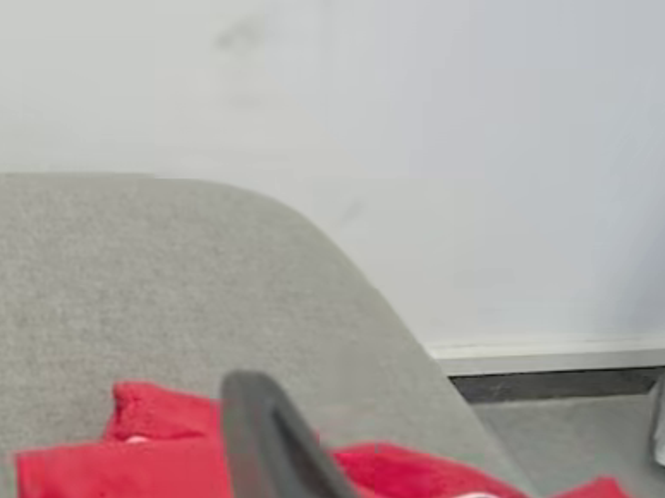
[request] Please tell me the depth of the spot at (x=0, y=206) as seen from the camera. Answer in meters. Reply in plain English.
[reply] In camera coordinates, the spot at (x=0, y=206) has a depth of 0.372 meters.
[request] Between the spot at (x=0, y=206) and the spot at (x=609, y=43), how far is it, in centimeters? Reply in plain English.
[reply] The spot at (x=609, y=43) and the spot at (x=0, y=206) sit about 50.3 centimeters from each other.
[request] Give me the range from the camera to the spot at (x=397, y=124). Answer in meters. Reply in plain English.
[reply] The spot at (x=397, y=124) has a depth from the camera of 0.688 meters.
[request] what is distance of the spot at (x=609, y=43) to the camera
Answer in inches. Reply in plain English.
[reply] In camera coordinates, the spot at (x=609, y=43) has a depth of 28.4 inches.
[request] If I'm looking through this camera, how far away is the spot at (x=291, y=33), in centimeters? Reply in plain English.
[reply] The camera sees the spot at (x=291, y=33) at a depth of 61.4 centimeters.
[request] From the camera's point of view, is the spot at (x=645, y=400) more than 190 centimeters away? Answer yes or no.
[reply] no
